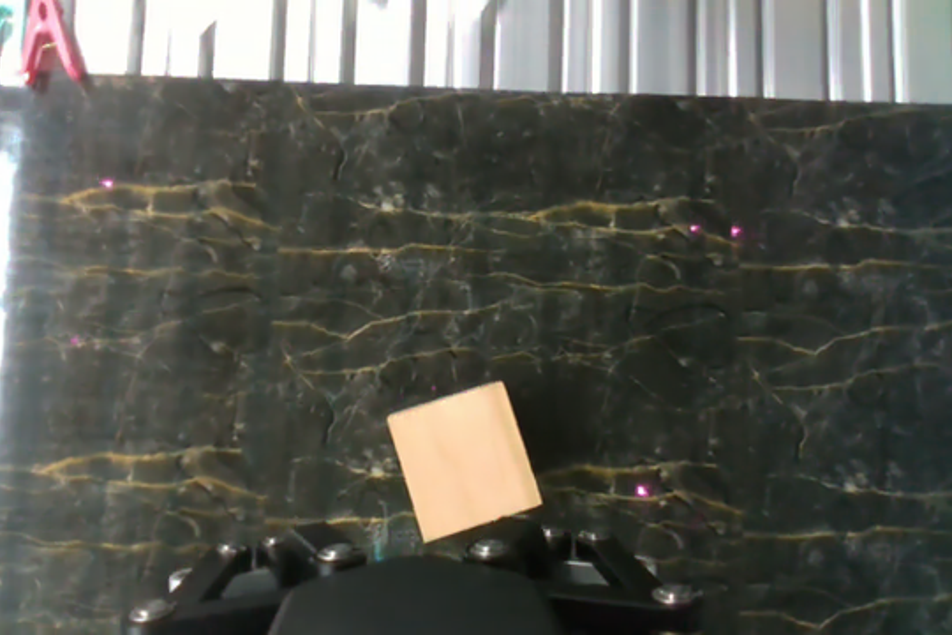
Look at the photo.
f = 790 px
Tell me how wide the block at (455, 438) is. (in mm)
58
Could you estimate how far the block at (455, 438) is from the camera? (in mm)
379
